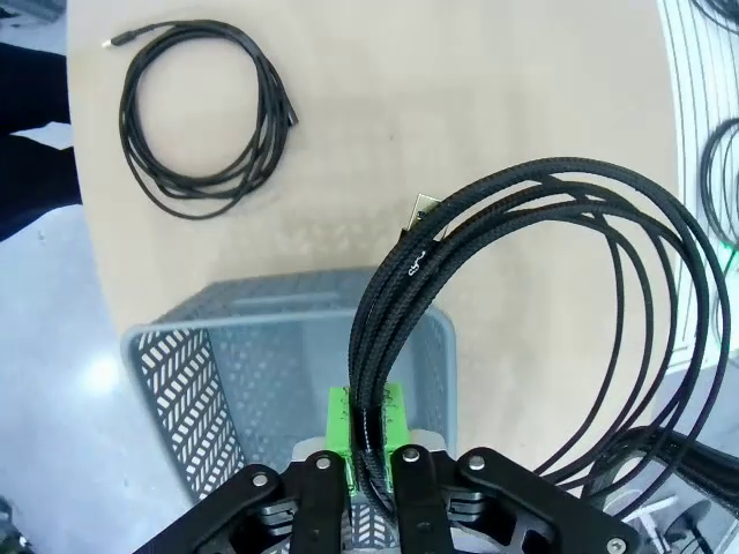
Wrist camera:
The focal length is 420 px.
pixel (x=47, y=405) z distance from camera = 138.9 cm
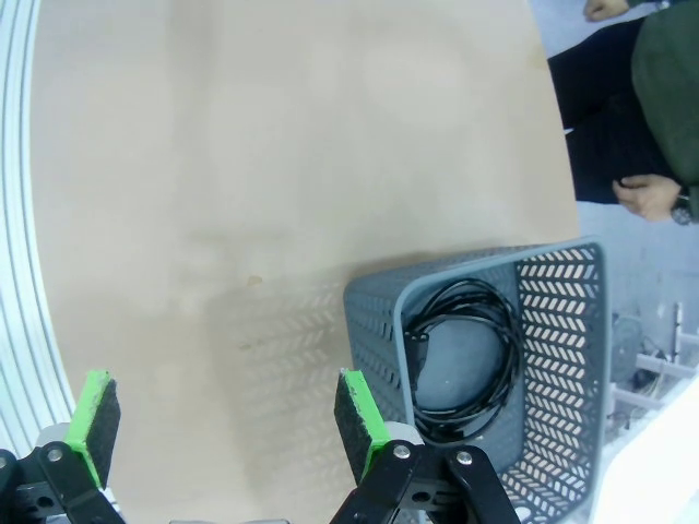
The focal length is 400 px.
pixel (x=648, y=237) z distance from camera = 141.8 cm
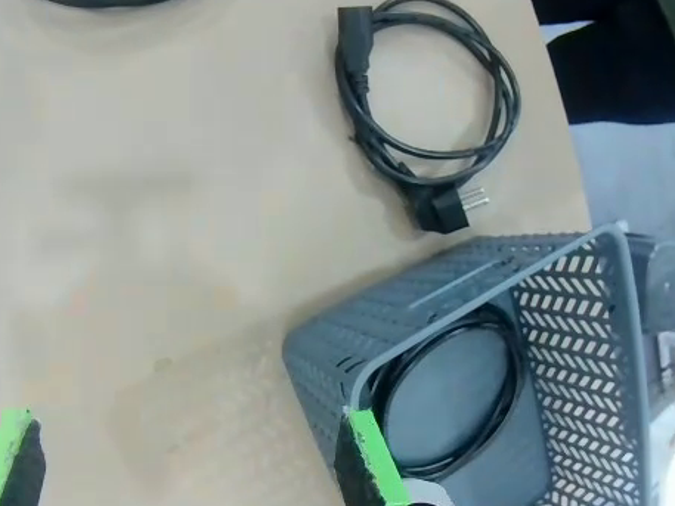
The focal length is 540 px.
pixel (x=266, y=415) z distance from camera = 34.0 cm
